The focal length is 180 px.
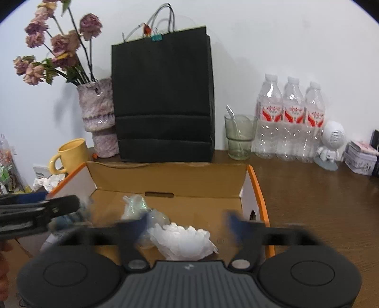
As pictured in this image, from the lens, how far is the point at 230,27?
0.340 meters

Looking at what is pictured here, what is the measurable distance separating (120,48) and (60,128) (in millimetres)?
547

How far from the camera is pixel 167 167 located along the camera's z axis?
303mm

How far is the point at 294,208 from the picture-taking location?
0.923 ft

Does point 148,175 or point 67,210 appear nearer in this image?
point 67,210

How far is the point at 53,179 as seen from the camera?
1.255 feet

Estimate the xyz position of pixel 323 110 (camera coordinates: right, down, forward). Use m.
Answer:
(0.345, -0.156, 0.341)

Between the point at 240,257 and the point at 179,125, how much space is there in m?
0.367

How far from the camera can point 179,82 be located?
0.348 meters

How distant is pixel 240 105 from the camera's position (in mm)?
452

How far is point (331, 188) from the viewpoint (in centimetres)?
31.7

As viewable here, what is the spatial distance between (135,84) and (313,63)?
0.476 m

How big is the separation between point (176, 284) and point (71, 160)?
50.3cm

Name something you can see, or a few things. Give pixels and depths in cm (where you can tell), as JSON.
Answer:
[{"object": "black paper bag", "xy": [163, 106], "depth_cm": 38.7}, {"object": "spoon", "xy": [239, 137], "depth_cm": 42.4}, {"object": "counter", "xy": [320, 201], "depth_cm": 28.7}, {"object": "open cardboard box", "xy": [170, 180], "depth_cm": 31.8}, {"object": "crumpled white tissue", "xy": [184, 241]}]

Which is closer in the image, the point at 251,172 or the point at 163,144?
the point at 251,172

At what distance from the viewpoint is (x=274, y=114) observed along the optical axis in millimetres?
384

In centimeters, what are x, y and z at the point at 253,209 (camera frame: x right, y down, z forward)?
(8.6, 5.3, 22.3)

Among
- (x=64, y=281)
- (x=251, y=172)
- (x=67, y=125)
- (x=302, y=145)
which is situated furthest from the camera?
(x=67, y=125)
